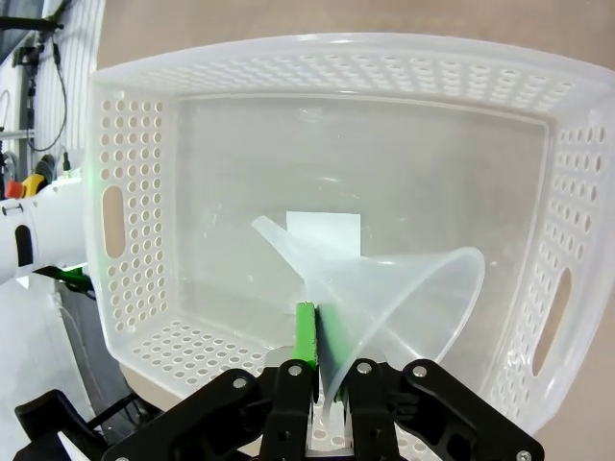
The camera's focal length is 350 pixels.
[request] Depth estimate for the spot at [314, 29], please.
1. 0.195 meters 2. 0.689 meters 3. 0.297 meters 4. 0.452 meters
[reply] 1
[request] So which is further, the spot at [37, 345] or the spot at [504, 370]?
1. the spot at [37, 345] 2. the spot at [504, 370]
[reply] 1
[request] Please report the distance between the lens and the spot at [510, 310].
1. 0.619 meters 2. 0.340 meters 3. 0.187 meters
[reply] 3
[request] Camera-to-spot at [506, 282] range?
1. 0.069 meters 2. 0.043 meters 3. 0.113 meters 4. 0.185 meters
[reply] 4
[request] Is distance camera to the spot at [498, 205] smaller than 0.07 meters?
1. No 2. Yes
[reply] 1
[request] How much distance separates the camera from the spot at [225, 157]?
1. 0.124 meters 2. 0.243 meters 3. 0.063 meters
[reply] 2
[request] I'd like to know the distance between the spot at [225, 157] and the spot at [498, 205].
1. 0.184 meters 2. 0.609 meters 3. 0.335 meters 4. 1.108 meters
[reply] 1
